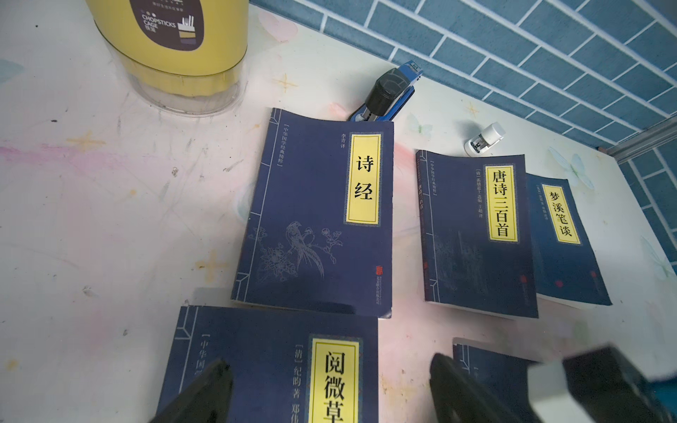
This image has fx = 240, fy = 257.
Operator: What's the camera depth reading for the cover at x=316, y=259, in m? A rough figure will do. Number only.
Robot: 0.20
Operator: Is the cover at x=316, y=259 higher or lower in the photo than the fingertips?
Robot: higher
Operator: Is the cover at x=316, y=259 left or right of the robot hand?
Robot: left
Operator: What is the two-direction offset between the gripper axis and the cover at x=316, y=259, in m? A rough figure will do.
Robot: left 0.01; down 0.03
